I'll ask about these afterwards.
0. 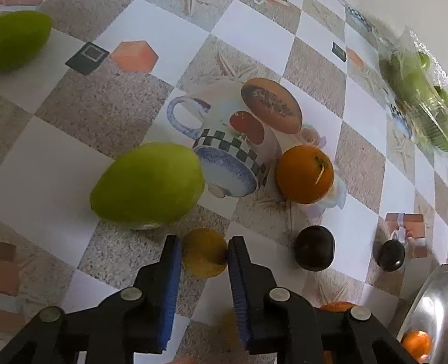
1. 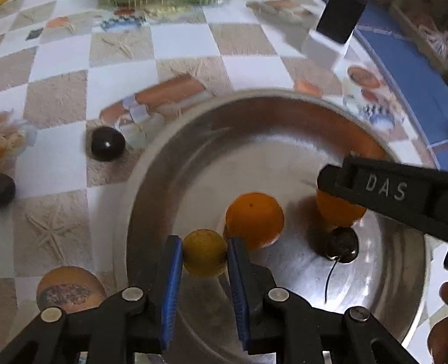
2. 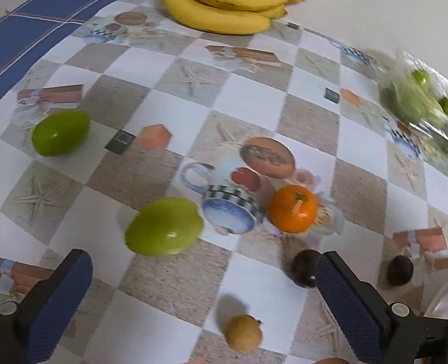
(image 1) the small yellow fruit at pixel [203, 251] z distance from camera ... 127 mm
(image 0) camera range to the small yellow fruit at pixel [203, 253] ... 130 mm
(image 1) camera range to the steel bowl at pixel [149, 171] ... 160 mm
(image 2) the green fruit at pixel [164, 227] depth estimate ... 165 mm
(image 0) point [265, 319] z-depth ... 74 mm
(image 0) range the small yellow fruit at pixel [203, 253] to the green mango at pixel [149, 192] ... 43 mm
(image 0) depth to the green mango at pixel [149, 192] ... 109 mm
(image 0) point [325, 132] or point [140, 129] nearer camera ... point [140, 129]
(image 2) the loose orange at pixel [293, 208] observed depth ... 188 mm
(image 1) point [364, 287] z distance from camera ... 184 mm
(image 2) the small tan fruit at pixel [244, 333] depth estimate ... 151 mm
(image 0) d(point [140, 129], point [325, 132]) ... 145 mm
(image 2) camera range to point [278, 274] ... 195 mm
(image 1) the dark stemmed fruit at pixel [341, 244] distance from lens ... 173 mm
